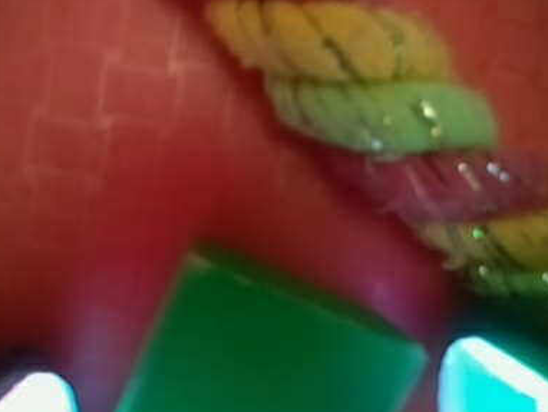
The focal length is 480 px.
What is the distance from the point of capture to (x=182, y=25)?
7.5cm

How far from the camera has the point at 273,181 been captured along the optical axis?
7.9 cm

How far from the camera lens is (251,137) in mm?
78

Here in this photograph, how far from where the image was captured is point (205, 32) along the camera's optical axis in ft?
0.25

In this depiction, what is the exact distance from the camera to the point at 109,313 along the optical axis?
0.08 meters

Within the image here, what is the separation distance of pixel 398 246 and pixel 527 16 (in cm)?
4.5

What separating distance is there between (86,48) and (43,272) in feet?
0.12

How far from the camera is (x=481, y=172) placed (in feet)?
0.24

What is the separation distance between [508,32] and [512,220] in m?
0.03

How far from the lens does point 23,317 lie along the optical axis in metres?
0.08

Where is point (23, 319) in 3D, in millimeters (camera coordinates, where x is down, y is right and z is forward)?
(19, -42, 77)

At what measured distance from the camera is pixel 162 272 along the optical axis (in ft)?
0.26

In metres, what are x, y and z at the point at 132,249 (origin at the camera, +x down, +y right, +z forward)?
(0.007, -0.024, 0.078)

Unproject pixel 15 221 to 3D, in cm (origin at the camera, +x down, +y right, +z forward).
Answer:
(0.3, -4.3, 7.6)

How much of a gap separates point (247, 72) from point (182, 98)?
0.01 meters

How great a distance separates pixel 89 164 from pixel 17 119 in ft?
0.04

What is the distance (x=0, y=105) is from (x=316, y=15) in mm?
52

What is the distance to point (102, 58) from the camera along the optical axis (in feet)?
0.24
